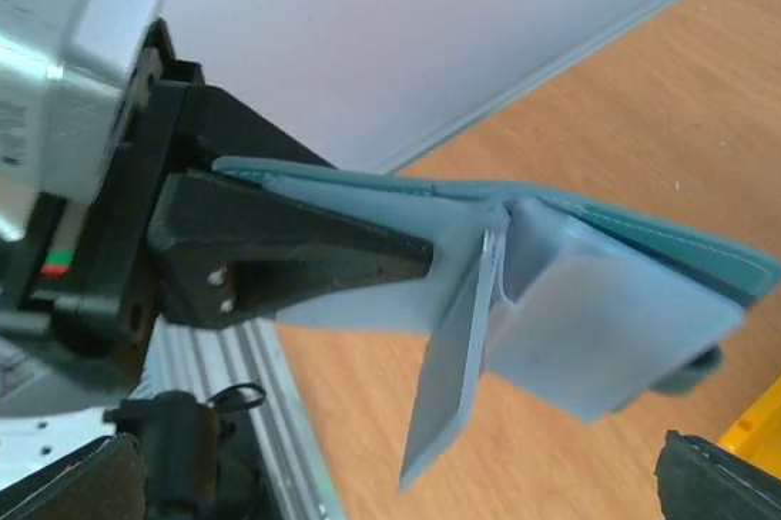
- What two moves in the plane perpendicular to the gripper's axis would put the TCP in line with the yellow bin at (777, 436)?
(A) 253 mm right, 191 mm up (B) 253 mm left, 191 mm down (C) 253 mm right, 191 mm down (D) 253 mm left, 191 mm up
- C
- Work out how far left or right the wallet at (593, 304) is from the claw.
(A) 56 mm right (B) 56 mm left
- A
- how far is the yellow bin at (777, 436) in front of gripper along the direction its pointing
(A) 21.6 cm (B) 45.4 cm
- A
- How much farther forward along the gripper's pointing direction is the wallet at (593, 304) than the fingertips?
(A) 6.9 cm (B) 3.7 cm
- A
